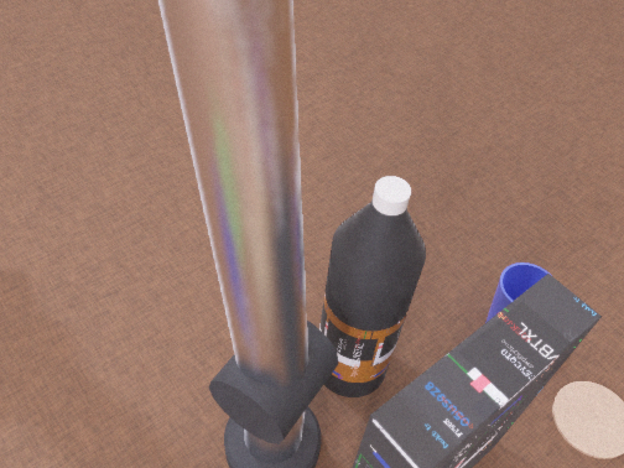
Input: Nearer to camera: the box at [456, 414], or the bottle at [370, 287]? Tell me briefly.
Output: The box is the nearer one.
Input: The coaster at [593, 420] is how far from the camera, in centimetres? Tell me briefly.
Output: It's about 72.5 cm away.
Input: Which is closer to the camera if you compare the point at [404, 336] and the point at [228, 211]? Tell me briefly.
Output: The point at [228, 211], it seems.
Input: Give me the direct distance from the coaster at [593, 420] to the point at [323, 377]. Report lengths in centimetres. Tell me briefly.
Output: Approximately 38.2 cm.
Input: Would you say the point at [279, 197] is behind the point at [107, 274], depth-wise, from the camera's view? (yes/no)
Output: No
